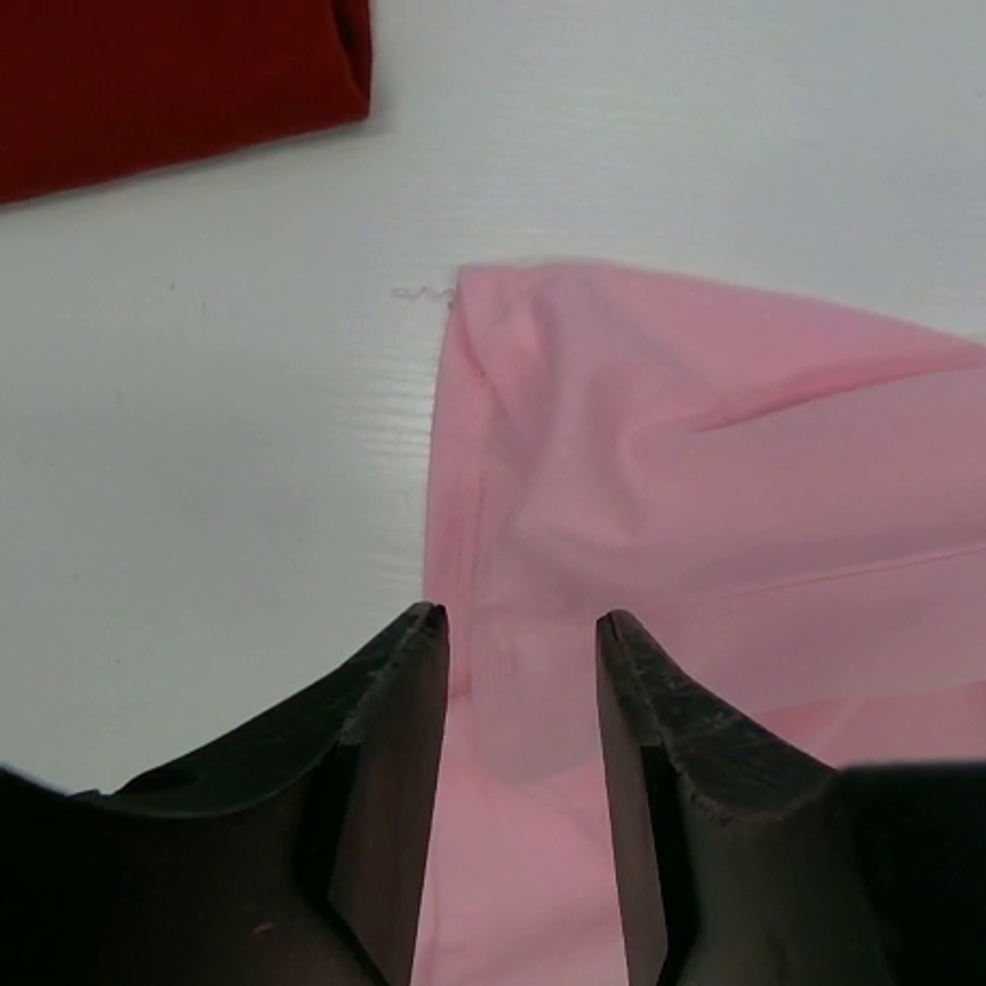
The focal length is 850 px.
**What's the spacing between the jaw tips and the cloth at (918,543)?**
Roughly 14.3 cm.

